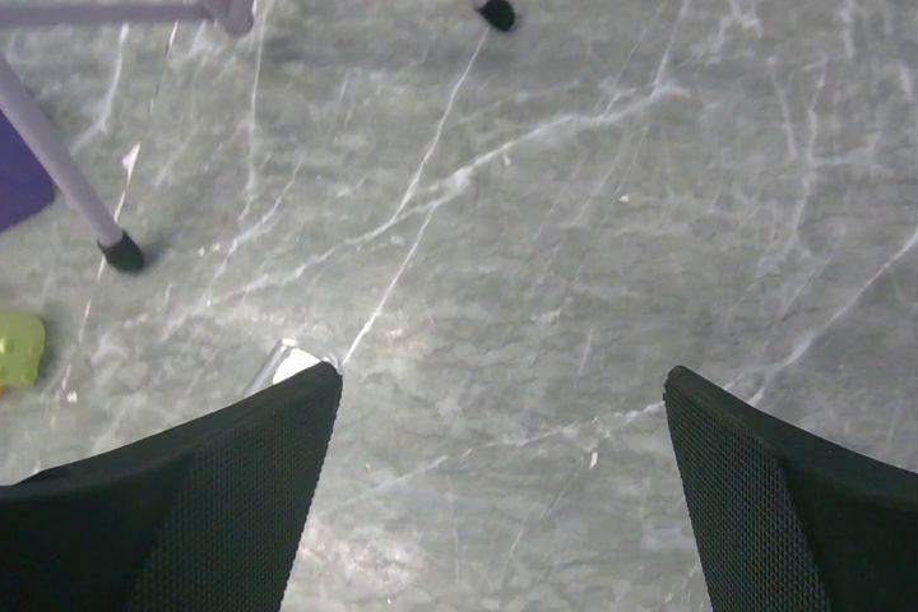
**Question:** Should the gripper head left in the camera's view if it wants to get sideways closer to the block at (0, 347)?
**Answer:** Yes

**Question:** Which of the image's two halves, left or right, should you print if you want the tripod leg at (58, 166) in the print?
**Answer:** Left

